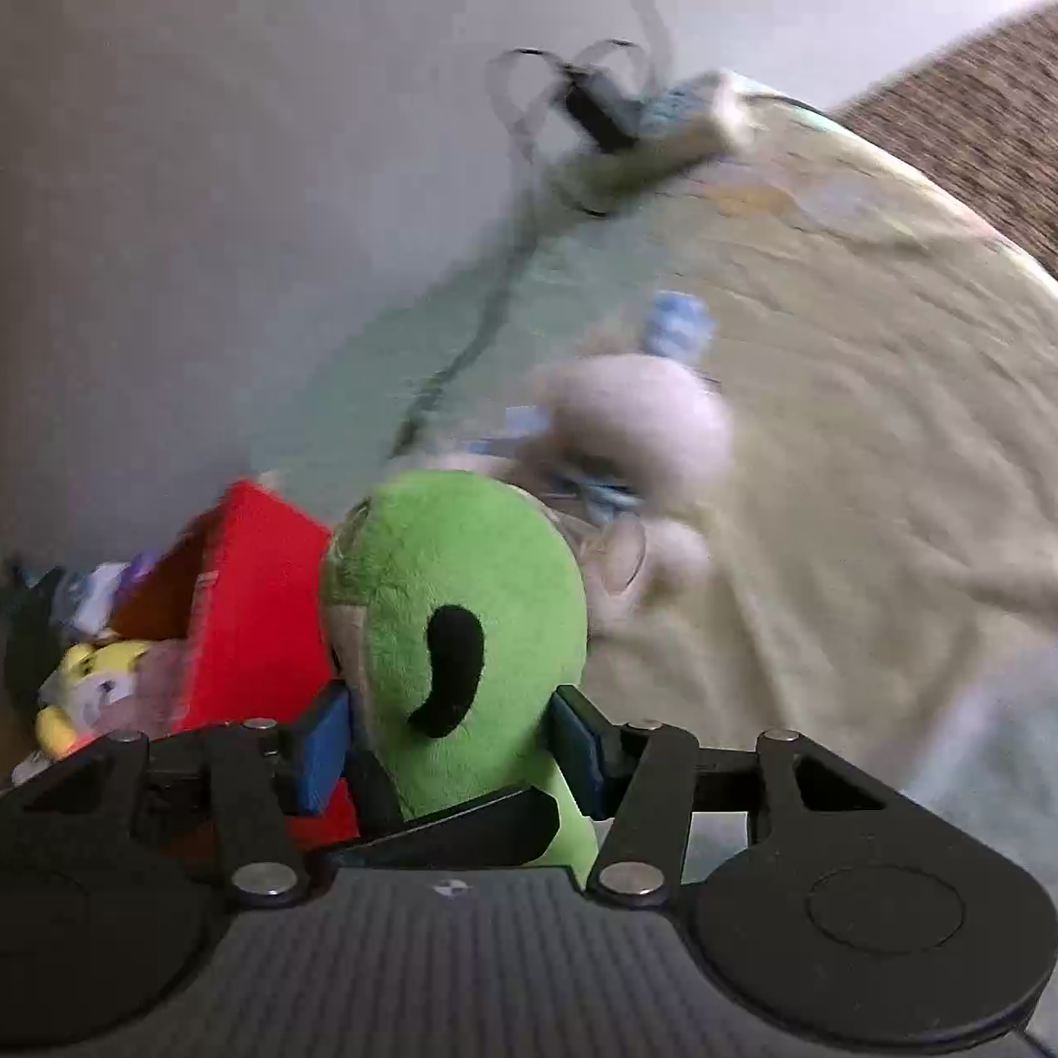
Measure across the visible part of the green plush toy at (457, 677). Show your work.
Real span ~ 5.0 cm
Edges: (347, 682), (581, 672)
Span in the image = sqrt((581 - 347)**2 + (682 - 672)**2) = 234 px
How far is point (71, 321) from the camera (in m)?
0.649
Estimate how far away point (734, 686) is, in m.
0.209
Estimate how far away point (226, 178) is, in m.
0.542
